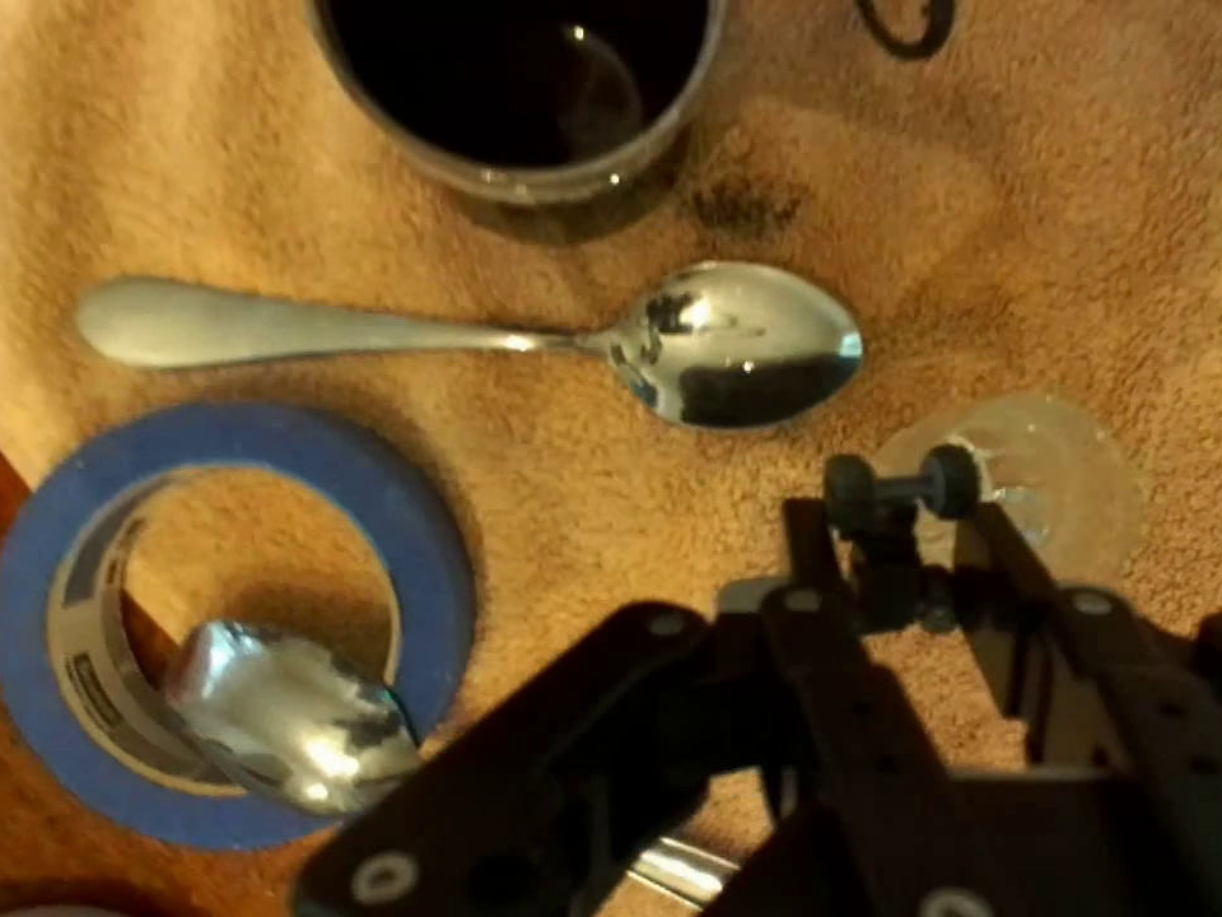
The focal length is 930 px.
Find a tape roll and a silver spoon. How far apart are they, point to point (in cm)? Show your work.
Tape roll: at (91, 715), depth ≈ 22.5 cm
Silver spoon: at (736, 348), depth ≈ 23.2 cm
Offset across the image ≈ 17.9 cm
Depth offset = 23.2 - 22.5 = 0.7 cm
Straight-line distance = √(offset across the image² + depth offset²) = √(17.9² + 0.7²) = 17.9 cm
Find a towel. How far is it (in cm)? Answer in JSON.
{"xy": [1153, 208], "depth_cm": 25.8}
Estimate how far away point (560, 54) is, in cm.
24.1
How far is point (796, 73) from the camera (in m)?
0.250
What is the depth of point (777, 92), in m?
0.251
